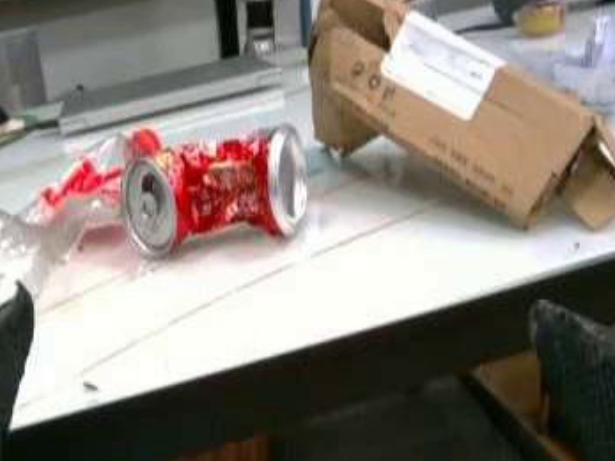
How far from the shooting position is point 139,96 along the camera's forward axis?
78.4 cm

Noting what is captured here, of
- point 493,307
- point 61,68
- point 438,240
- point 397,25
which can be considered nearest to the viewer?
point 493,307

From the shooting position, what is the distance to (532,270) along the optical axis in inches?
13.29

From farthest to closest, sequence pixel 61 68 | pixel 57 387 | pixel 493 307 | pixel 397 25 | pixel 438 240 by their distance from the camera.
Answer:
pixel 61 68, pixel 397 25, pixel 438 240, pixel 493 307, pixel 57 387

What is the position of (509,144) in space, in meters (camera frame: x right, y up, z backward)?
(0.125, 0.040, -0.387)

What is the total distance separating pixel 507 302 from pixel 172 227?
0.21 meters

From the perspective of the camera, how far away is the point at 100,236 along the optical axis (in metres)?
0.43

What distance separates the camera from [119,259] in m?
0.40

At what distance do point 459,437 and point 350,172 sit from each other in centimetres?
94.5

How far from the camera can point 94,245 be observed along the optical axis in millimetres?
422

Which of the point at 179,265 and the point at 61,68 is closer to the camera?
the point at 179,265

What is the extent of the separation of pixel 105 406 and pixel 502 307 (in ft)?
0.71

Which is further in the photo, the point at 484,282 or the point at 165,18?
the point at 165,18

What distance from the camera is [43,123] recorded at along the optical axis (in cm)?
75.8

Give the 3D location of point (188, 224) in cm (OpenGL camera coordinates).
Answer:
(-8.3, 0.4, -39.1)

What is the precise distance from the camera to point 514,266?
34.2 centimetres

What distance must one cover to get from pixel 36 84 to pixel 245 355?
1.94m

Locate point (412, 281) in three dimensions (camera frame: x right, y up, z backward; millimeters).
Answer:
(59, -22, -340)

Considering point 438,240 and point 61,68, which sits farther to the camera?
point 61,68

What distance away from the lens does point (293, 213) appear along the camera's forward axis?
1.311 ft

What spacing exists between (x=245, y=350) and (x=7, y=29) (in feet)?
8.18

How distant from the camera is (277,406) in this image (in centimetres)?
30.3

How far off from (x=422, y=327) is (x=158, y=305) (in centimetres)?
15.5
